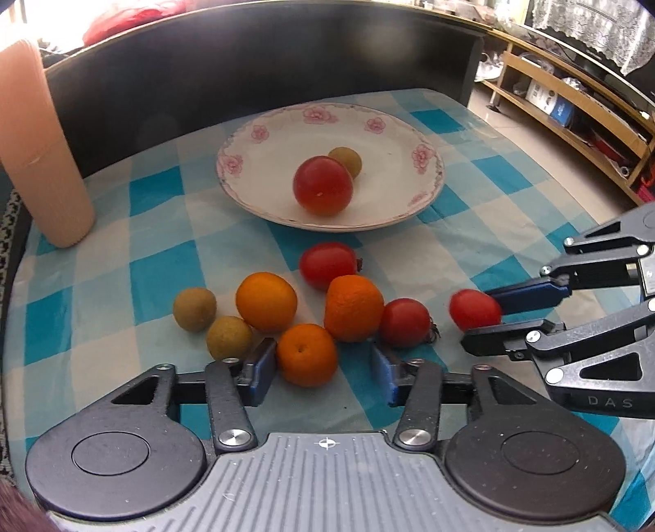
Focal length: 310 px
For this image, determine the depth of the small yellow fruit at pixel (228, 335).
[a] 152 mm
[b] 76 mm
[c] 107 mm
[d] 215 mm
a
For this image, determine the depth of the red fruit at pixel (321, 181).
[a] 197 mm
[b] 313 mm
a
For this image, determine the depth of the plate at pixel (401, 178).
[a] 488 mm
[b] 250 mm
b
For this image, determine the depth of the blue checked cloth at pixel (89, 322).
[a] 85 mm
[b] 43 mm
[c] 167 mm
c
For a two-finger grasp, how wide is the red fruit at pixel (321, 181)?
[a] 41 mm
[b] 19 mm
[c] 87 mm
a
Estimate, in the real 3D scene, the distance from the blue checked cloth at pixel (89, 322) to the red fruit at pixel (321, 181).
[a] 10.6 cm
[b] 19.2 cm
b
